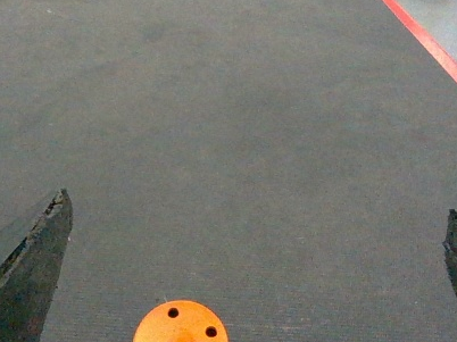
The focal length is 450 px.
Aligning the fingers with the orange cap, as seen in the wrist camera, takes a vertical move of 5.3 inches down.
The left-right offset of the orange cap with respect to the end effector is 0.7 inches to the left.
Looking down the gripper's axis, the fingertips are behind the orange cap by 2.3 inches.
